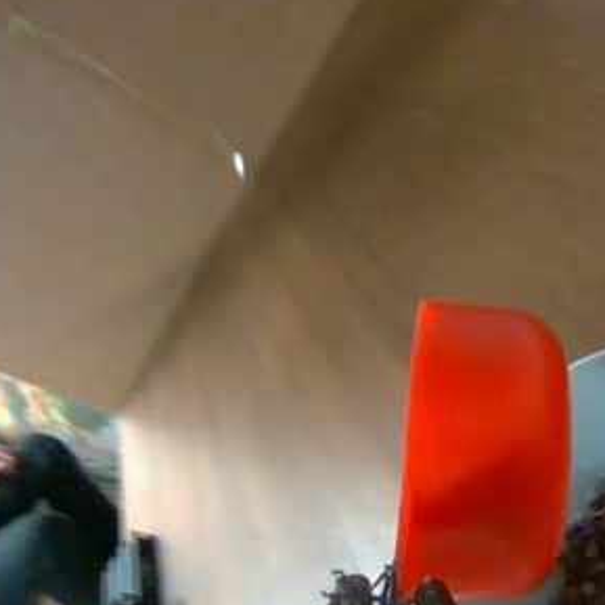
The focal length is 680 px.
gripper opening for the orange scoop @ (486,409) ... 3 cm
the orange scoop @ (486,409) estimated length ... 5 cm
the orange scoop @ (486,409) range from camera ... 11 cm
